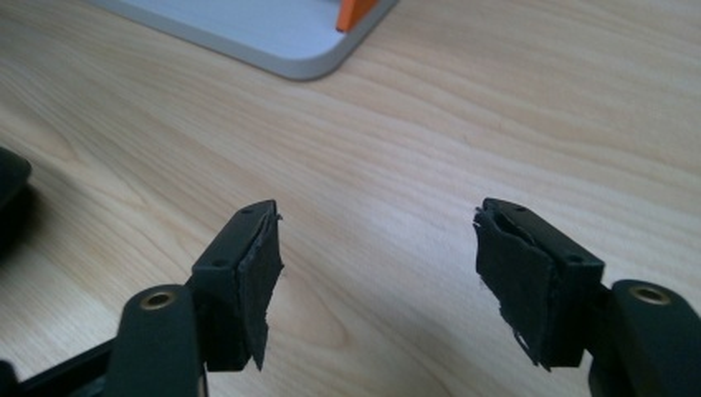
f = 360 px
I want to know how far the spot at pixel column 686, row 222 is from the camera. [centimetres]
14
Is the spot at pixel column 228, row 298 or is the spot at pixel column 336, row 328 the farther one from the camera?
spot at pixel column 336, row 328
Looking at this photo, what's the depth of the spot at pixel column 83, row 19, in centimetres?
23
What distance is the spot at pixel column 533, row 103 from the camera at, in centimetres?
17
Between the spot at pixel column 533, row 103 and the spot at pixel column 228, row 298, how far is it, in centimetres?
17
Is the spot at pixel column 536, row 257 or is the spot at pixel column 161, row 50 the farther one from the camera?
spot at pixel column 161, row 50
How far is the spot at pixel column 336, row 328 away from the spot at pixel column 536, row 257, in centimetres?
8
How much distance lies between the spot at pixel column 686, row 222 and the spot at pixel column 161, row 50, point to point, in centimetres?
27
